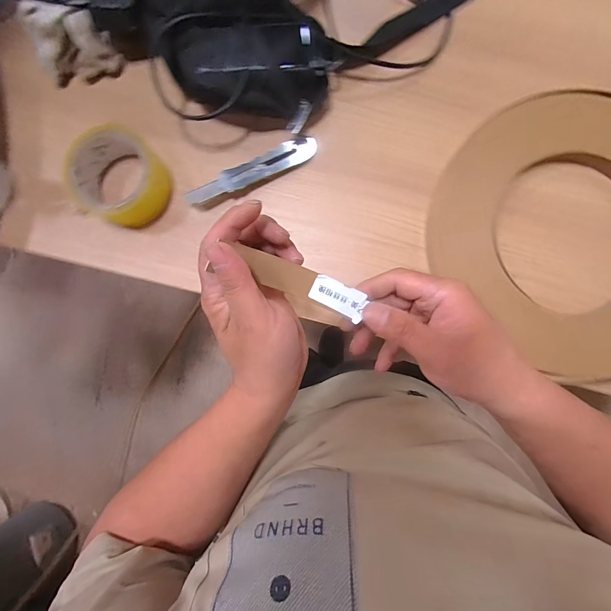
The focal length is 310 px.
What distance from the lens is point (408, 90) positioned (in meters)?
0.379

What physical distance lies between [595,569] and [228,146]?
1.543 feet

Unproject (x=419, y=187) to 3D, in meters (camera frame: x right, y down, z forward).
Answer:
(0.137, -0.141, 0.375)

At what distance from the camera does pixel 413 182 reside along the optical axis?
375 mm

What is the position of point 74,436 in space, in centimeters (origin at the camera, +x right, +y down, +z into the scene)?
(-92.6, 52.6, 125.8)

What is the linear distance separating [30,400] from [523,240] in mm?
1716

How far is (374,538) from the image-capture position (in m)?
0.163

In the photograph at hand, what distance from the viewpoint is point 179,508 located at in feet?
0.803

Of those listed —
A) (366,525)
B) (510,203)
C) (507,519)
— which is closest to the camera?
(366,525)

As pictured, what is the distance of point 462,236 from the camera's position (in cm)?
37.3

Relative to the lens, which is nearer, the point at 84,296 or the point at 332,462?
the point at 332,462

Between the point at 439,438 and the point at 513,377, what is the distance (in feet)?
0.305

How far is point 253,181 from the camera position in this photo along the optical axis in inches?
14.84

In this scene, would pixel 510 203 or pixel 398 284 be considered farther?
pixel 510 203

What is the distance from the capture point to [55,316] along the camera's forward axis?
1.319m

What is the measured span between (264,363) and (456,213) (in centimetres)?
30.2

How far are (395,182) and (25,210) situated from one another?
0.460m

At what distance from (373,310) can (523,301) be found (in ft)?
0.807

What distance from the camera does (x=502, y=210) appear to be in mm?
368

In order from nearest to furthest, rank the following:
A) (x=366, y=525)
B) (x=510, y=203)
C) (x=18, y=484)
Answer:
(x=366, y=525) → (x=510, y=203) → (x=18, y=484)

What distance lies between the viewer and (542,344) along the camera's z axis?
15.19 inches

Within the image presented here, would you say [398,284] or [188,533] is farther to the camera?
[188,533]

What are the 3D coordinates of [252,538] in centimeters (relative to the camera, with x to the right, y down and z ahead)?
(-3.0, 13.0, 17.5)
